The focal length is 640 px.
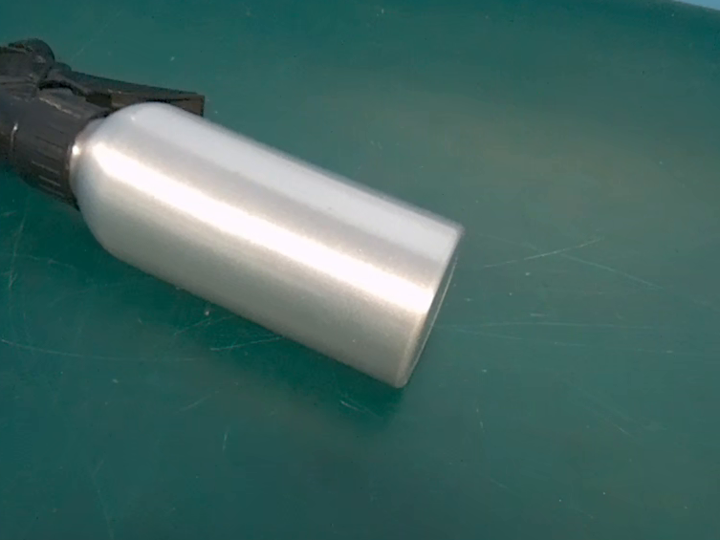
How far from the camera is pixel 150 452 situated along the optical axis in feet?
0.555

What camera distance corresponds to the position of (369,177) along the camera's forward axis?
0.249 meters

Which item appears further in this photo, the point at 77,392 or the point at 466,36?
the point at 466,36

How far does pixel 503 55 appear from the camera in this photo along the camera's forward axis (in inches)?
12.47

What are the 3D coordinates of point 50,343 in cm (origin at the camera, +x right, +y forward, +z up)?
(-9.1, 18.6, -2.1)

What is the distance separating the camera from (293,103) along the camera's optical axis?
10.72 inches

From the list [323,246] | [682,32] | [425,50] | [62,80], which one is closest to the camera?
[323,246]

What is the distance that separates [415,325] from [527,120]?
153 millimetres

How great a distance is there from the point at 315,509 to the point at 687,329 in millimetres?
143

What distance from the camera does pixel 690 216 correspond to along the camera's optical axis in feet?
0.853

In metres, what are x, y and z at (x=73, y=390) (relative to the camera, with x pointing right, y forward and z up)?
(-0.081, 0.178, -0.032)

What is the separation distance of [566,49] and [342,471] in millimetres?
241

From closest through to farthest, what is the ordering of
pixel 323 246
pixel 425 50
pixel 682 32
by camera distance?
pixel 323 246
pixel 425 50
pixel 682 32

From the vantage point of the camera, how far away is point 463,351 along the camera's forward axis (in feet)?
0.665

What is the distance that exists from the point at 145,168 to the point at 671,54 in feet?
0.914

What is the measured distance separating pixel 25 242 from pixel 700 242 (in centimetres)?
24.4

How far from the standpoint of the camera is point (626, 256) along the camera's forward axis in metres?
0.240

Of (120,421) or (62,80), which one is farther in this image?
(62,80)

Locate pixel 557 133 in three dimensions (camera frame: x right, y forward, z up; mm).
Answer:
(85, 283, 53)

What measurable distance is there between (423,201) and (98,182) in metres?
0.116

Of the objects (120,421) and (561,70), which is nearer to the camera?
(120,421)

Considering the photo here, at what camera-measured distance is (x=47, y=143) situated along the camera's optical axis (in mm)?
190

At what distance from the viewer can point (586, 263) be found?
23.5cm
